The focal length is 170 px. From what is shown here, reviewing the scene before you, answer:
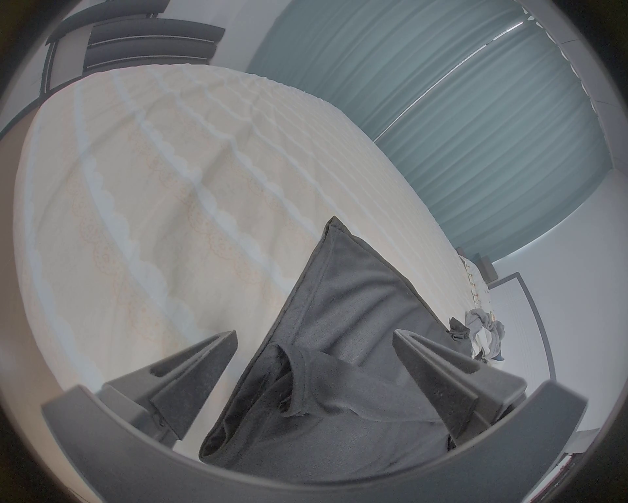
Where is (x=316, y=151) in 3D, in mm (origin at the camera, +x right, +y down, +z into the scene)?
(6, -208, 319)

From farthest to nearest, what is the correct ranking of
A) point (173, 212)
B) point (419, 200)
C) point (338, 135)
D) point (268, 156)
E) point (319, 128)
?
point (419, 200)
point (338, 135)
point (319, 128)
point (268, 156)
point (173, 212)

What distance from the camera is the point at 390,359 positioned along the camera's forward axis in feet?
0.577

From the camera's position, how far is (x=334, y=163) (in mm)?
344

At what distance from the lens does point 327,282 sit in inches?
6.70

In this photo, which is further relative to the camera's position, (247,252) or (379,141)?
(379,141)

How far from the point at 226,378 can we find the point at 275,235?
12.7 centimetres

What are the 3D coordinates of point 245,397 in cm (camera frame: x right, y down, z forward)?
(-4.4, 9.4, 8.4)

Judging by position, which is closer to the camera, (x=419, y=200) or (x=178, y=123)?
(x=178, y=123)

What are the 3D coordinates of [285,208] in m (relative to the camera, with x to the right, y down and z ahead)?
(-0.032, -0.050, 0.190)

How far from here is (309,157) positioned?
28.7cm

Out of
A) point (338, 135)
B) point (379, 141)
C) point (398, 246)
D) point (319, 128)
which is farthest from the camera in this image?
point (379, 141)

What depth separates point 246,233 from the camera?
146 mm

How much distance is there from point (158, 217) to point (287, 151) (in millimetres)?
220

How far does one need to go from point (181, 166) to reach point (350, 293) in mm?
218

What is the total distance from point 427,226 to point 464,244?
3.974ft

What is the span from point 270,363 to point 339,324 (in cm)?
7.5

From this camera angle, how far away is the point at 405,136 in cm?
109.7

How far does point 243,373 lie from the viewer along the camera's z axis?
0.095m

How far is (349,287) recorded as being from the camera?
186 millimetres

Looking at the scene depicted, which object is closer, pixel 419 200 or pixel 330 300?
pixel 330 300

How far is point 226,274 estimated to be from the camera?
0.120 meters

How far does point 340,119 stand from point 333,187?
27.89 inches
